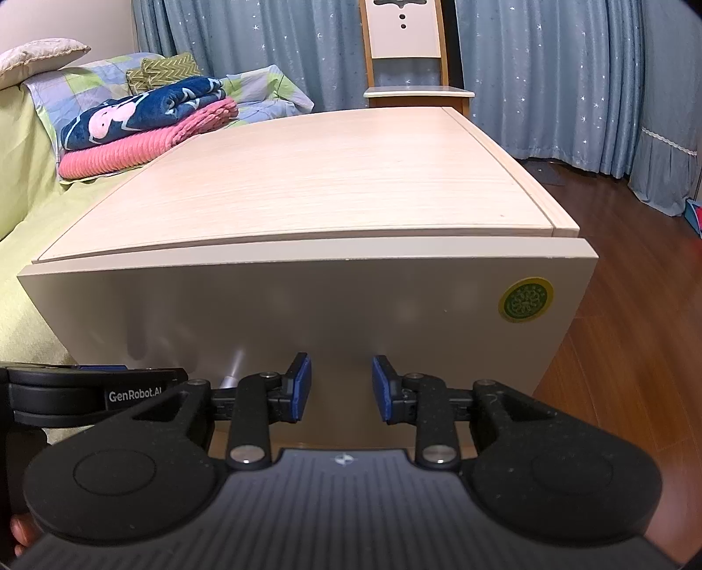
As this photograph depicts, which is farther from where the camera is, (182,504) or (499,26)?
(499,26)

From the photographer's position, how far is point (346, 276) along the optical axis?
13.7cm

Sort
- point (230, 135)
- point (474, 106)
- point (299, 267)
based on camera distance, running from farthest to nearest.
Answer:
point (474, 106) → point (230, 135) → point (299, 267)

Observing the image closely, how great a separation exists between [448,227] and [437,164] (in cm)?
8.4

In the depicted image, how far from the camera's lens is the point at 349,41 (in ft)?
4.076

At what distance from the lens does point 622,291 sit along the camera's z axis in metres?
0.705

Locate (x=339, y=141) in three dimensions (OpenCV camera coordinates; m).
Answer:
(-0.005, -0.123, 0.268)

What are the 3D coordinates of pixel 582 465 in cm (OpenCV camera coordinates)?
(4.6, 3.5, 4.3)

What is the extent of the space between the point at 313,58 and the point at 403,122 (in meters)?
1.363

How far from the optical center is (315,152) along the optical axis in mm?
249

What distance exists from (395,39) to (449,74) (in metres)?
0.306

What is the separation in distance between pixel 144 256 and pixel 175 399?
110 millimetres

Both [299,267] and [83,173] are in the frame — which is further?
[83,173]

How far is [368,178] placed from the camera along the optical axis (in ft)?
0.633

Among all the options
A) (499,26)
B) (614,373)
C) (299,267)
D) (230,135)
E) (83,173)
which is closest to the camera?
(299,267)

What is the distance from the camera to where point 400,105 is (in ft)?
3.439

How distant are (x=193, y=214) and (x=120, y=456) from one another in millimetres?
167

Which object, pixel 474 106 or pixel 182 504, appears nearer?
pixel 182 504

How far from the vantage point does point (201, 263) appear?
0.142 metres

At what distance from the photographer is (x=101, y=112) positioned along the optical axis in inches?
25.69

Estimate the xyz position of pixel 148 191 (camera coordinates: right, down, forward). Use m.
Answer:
(-0.177, -0.082, 0.247)

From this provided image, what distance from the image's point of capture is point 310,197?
0.588 ft

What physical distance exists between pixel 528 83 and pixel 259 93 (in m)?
1.298
